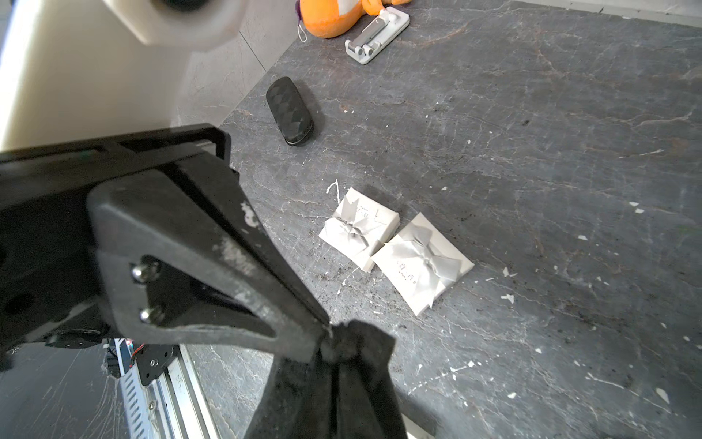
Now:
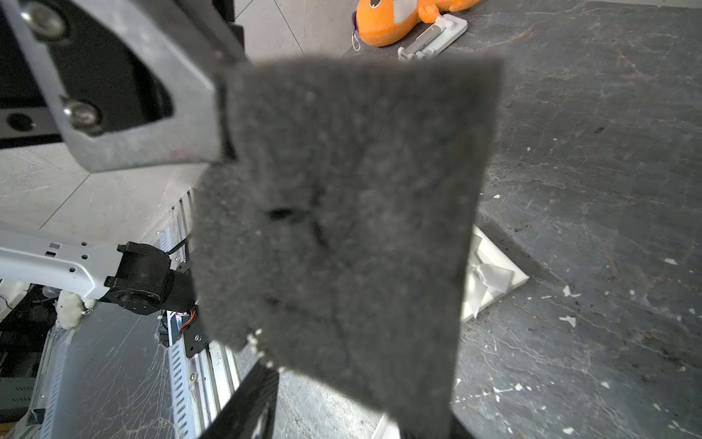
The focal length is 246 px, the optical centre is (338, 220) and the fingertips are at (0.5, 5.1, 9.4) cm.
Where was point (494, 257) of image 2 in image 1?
[443, 248]
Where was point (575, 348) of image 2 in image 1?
[514, 322]
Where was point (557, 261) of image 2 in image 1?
[497, 245]
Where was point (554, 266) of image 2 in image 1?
[495, 250]
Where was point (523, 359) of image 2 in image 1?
[473, 338]
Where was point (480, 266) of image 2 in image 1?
[433, 259]
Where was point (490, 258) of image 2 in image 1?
[440, 250]
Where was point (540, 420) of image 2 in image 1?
[489, 390]
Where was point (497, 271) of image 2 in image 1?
[447, 261]
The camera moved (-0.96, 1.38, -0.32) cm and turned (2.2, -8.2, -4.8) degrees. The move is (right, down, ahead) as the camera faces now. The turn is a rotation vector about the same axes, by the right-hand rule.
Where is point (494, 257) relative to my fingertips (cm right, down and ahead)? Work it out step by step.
In image 1: (443, 248)
Lens distortion: small, but non-square pixels can throw off triangulation
Depth by eye ≈ 23.4 cm
Right of the camera ≈ 14.9 cm
Down from the camera ≈ 3.3 cm
Offset = (right, down, depth) − fingertips = (14.9, 3.3, 23.4) − (0.5, 5.1, 9.4) = (14.4, -1.8, 14.0) cm
Would the fingertips close on that exact spot? no
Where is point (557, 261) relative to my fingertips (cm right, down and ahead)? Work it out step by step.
In image 1: (497, 245)
Lens distortion: small, but non-square pixels can throw off triangulation
Depth by eye ≈ 24.1 cm
Right of the camera ≈ 21.6 cm
Down from the camera ≈ 3.8 cm
Offset = (right, down, depth) − fingertips = (21.6, 3.8, 24.1) − (0.5, 5.1, 9.4) = (21.1, -1.3, 14.7) cm
Would the fingertips close on that exact spot? no
